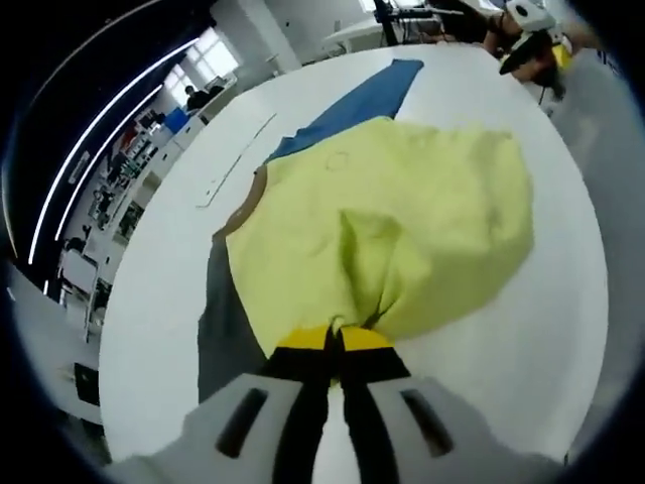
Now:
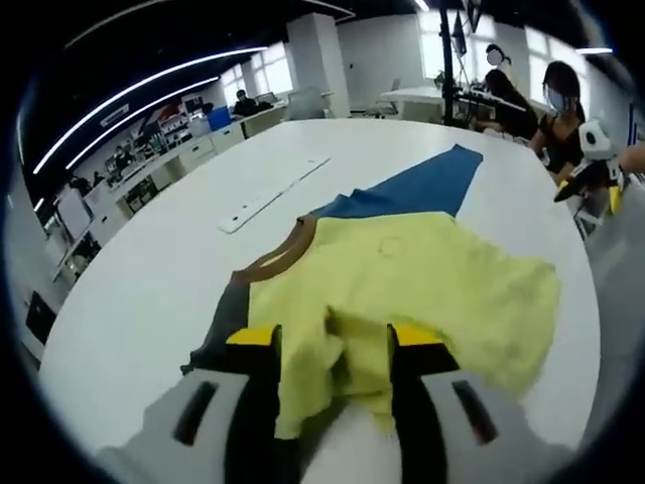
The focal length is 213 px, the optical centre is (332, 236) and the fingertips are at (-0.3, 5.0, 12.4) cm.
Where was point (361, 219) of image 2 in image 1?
[304, 150]
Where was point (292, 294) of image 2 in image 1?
[262, 231]
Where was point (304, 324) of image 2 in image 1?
[279, 251]
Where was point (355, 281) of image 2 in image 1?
[308, 201]
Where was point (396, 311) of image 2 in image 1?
[354, 210]
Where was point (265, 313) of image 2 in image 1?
[243, 254]
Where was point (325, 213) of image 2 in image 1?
[272, 157]
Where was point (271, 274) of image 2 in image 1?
[240, 223]
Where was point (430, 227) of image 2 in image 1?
[369, 133]
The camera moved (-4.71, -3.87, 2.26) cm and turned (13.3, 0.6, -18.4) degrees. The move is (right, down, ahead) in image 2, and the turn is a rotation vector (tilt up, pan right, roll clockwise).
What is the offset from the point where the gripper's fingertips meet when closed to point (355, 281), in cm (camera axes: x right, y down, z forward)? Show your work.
In image 1: (308, 201)
Lens distortion: small
With the camera's turn undone = (308, 201) rotated by (-13.3, -0.6, 18.4) degrees = (310, 244)
Shift in x = 310 - 355 = -45 px
Pixels from centre = 310 - 332 = -22 px
Depth = (focal length × move right - pixels from centre × move ahead) / shift = (213 × (-4.71) - (-22) × 2.26) / (-45) = (-1003.23 - (-49.72)) / (-45) = -953.51 / (-45) = 21.2 cm
Right of the camera = (x - centre x) × depth / focal length = (355 - 332) × 21.2 / 213 = 2.3 cm
Down from the camera = (y - centre y) × depth / focal length = (281 - 236) × 21.2 / 213 = 4.5 cm
Offset = (right, down, depth) - fingertips = (2.3, 4.5, 21.2) - (-0.3, 5.0, 12.4) = (2.6, -0.5, 8.8) cm
If I closed now, would that point be between the fingertips? no
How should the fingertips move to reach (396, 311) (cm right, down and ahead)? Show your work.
In image 1: (354, 210)
Lens distortion: too large to triangulate
Depth ≈ 17.0 cm
Right of the camera ≈ 5.5 cm
Down from the camera ≈ 6.4 cm
Offset = (right, down, depth) - fingertips = (5.5, 6.4, 17.0) - (-0.3, 5.0, 12.4) = (5.8, 1.4, 4.6) cm
If I closed now, would that point be between the fingertips? no
